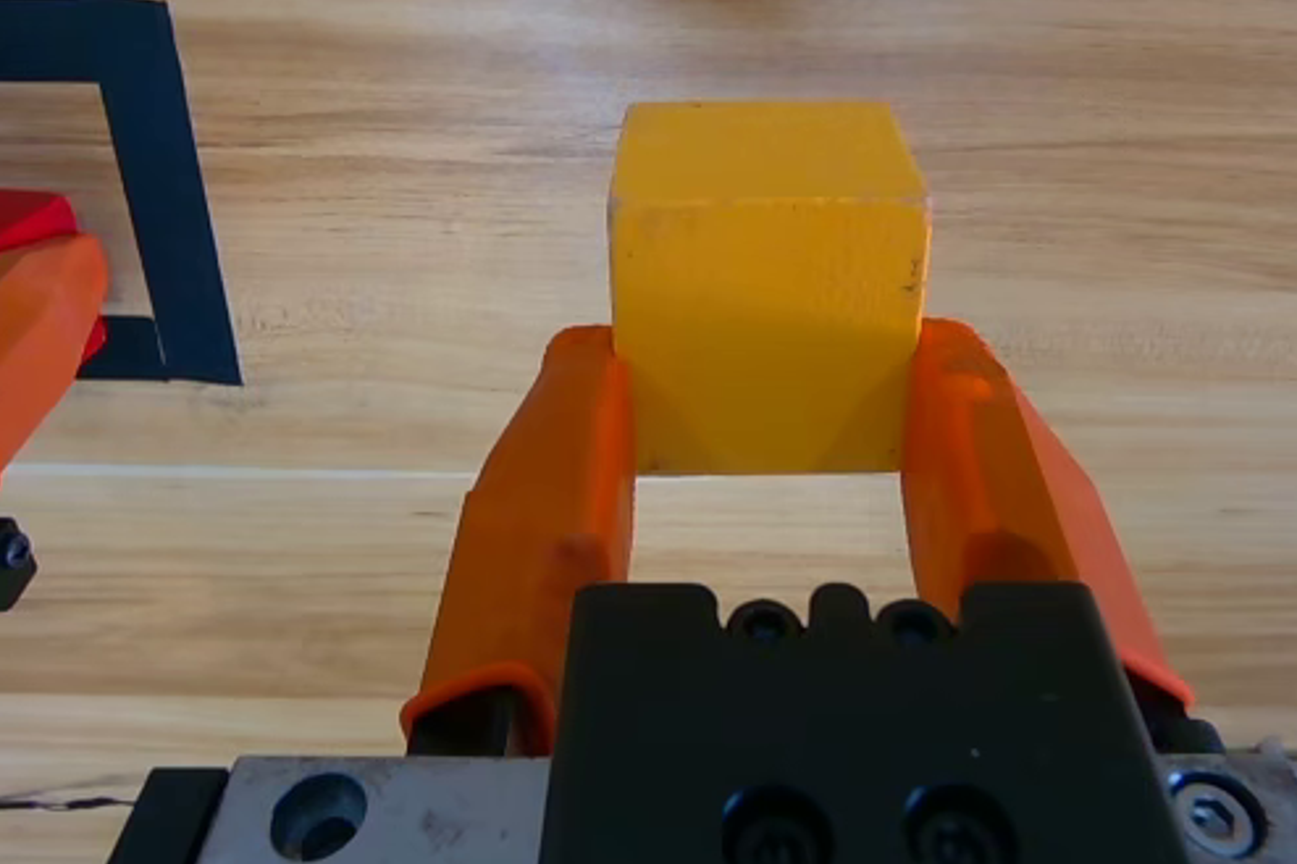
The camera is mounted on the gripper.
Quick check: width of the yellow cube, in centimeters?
3.9 cm

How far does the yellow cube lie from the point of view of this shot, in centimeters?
12.5 cm

